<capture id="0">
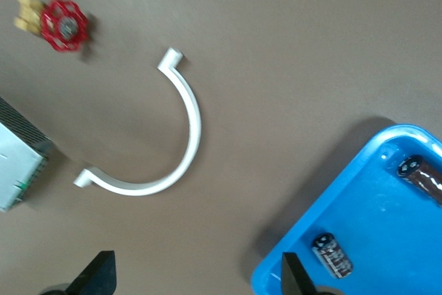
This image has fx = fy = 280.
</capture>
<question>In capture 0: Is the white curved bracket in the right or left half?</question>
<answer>Left</answer>
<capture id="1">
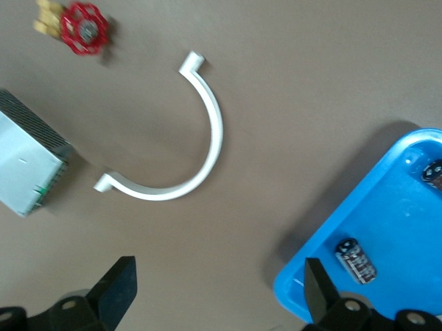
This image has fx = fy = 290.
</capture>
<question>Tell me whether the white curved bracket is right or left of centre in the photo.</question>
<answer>Left</answer>
